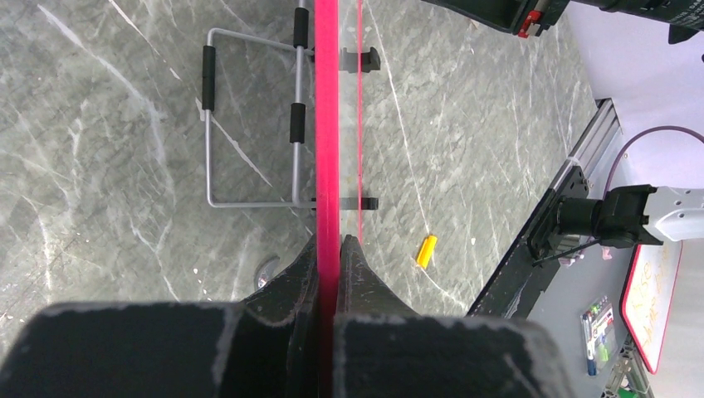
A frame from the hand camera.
How far are point (x=629, y=164) and point (x=419, y=190) from each other? I need it in centimeters. Digits only. Answer: 63.4
From the camera, how far is point (x=629, y=164)? I need it in centimeters. Digits only. Answer: 78.6
what is distance of point (x=472, y=112) to the camera
I need it in centimeters. Digits only. Answer: 49.5
Compute the depth of point (x=154, y=231) in camera coordinates. I need it in centimeters. Digits only. Answer: 29.2
What's the z-distance of point (x=99, y=34) from the camera? I need it in centimeters. Digits only. Answer: 26.4
Tell which is farther away: point (x=419, y=190) or point (x=86, y=178). Answer: point (x=419, y=190)
Could you estimate how far point (x=677, y=182) is from the camera? I need it in centimeters. Digits only. Answer: 75.0
